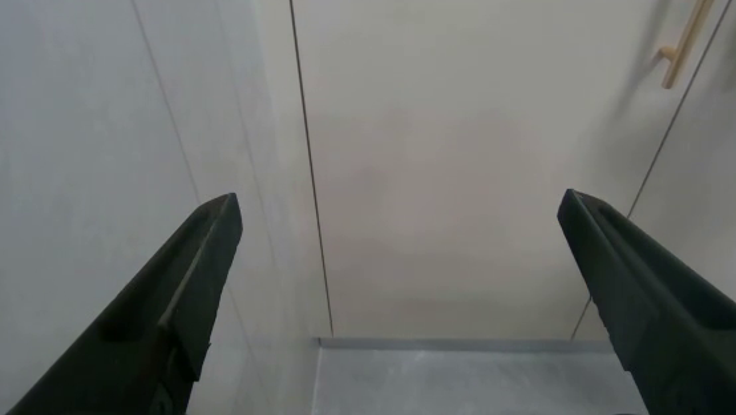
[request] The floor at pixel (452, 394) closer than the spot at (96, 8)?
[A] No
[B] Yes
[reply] [A]
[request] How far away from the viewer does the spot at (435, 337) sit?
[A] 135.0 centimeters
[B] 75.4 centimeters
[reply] [B]
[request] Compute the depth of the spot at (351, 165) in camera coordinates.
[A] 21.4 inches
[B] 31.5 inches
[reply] [A]
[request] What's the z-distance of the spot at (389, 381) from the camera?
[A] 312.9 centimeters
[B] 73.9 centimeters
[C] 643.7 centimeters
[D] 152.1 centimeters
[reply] [B]
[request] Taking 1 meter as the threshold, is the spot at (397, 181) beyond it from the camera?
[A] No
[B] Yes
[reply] [A]
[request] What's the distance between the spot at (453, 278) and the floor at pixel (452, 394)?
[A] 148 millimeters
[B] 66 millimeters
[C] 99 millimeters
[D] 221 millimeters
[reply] [D]
